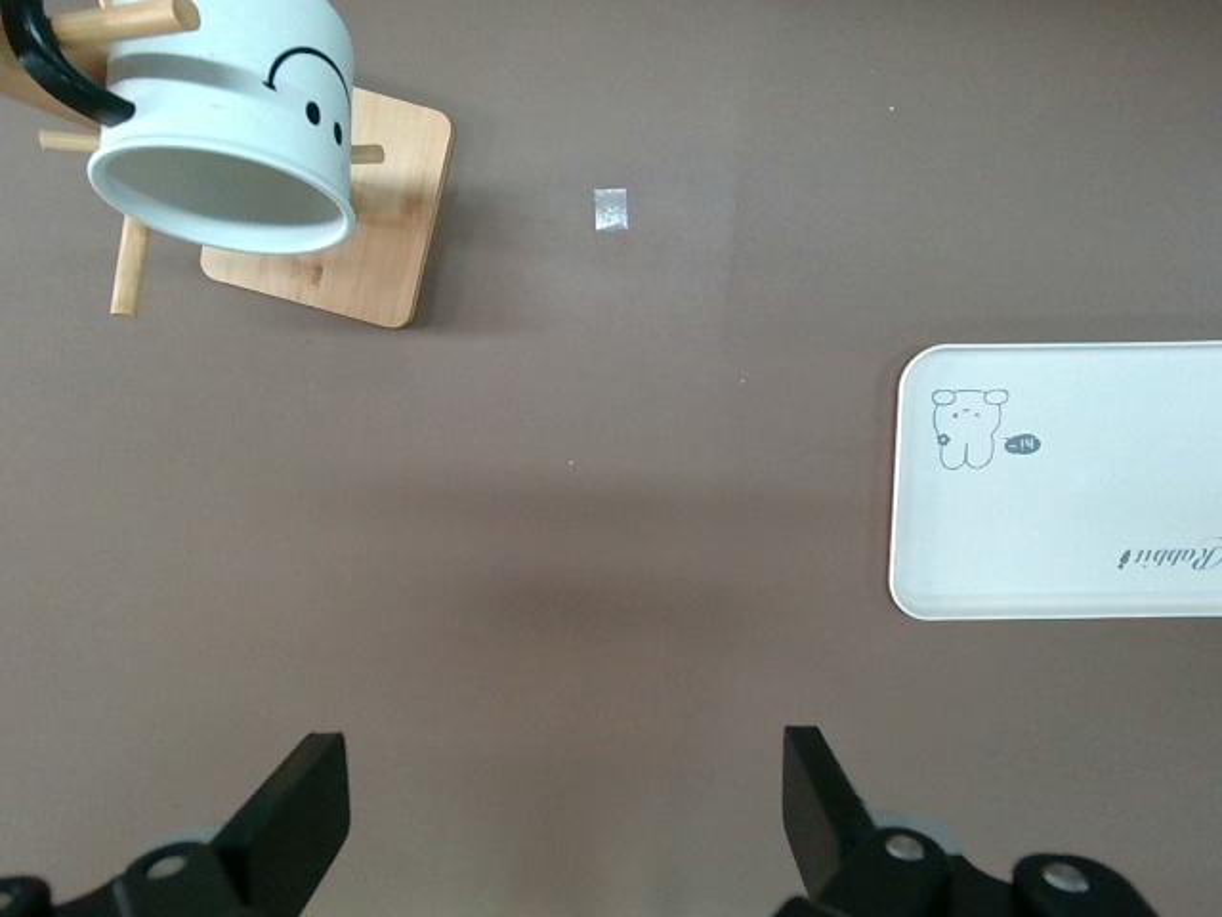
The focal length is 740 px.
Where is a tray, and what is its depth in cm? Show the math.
Pixel: (1058, 467)
Opposite edges: (1055, 344), (1055, 618)
Size in pixels = 618 - 344 = 274 px
Actual size ~ 21.9 cm
Depth = focal length * actual size / size in pixels = 740 * 21.9 / 274 = 59.1 cm
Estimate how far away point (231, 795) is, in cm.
62.9
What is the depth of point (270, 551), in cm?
59.3
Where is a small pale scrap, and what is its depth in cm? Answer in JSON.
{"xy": [608, 199], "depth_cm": 54.6}
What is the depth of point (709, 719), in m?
0.614
